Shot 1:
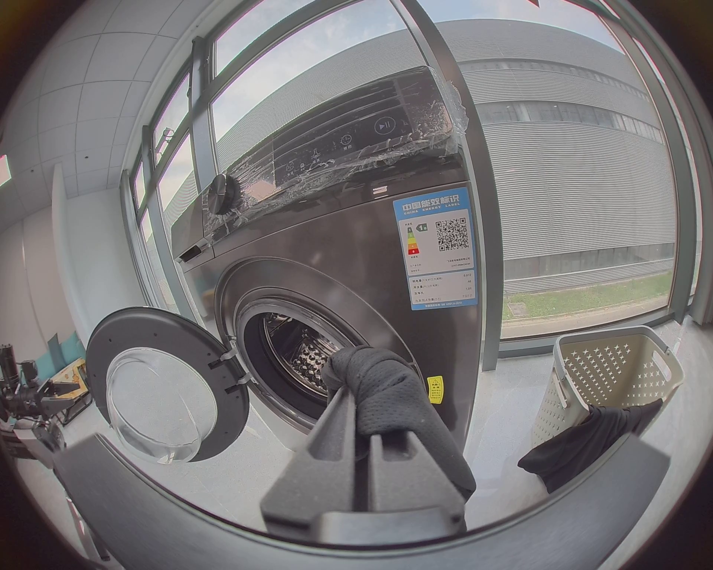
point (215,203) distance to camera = 23 centimetres.
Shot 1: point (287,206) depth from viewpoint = 20 centimetres.
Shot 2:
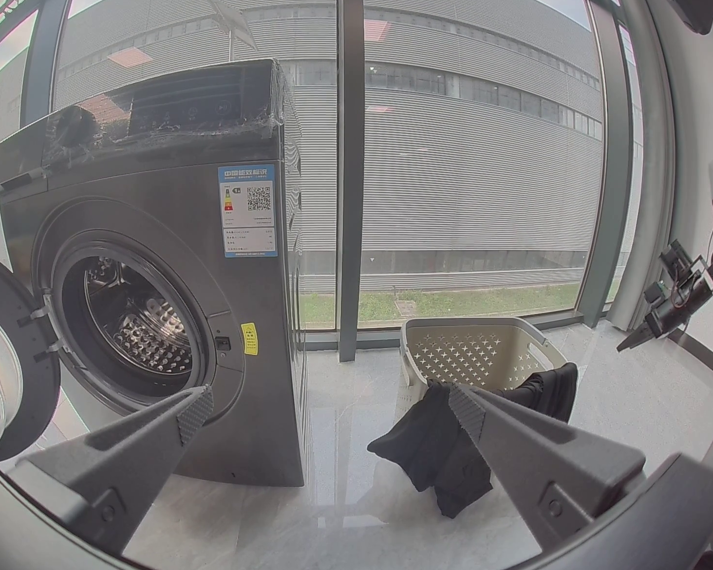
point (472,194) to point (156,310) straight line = 120 centimetres.
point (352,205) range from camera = 79 centimetres.
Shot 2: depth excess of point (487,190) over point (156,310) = 42 centimetres.
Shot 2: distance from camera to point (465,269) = 112 centimetres.
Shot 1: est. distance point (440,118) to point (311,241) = 17 centimetres.
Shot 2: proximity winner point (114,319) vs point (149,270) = Point (149,270).
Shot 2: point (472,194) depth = 98 centimetres.
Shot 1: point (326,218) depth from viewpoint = 19 centimetres.
